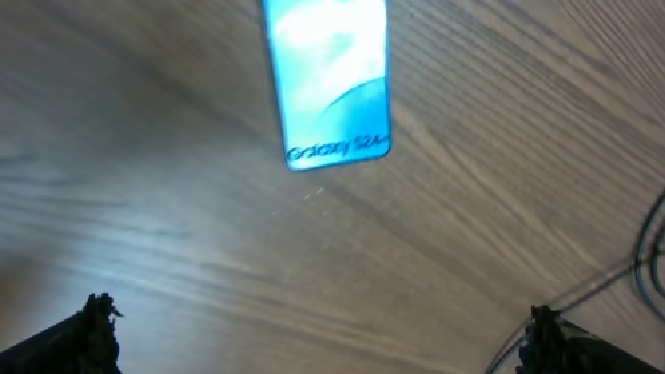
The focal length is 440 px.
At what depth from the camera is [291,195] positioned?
1.040 ft

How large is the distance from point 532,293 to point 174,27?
375 millimetres

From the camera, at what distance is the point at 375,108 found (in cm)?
29.5

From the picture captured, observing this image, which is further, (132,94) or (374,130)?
(374,130)

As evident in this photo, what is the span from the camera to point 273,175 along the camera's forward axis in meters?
0.31

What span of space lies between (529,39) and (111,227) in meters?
0.32

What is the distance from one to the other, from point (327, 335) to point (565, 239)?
0.23 m

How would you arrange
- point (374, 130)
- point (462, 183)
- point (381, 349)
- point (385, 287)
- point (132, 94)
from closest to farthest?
1. point (132, 94)
2. point (374, 130)
3. point (462, 183)
4. point (385, 287)
5. point (381, 349)

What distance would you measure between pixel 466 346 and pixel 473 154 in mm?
198

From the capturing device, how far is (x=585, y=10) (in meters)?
0.31

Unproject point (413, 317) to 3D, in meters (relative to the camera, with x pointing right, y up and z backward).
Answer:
(0.072, -0.116, -0.389)

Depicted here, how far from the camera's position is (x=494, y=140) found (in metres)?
0.34

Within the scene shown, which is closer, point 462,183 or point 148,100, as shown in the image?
point 148,100

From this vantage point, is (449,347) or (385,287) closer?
(385,287)

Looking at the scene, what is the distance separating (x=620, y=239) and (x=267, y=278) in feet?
1.07

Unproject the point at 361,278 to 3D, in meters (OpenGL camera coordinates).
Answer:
(0.023, -0.075, -0.359)

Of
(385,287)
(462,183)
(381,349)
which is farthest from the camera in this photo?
(381,349)

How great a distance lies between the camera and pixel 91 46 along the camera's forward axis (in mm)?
251

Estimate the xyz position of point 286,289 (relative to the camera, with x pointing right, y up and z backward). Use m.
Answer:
(-0.037, -0.082, -0.348)

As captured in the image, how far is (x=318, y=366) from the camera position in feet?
1.28

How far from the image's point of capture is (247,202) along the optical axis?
311mm

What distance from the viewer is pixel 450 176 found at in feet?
1.11

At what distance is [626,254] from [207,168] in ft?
1.29
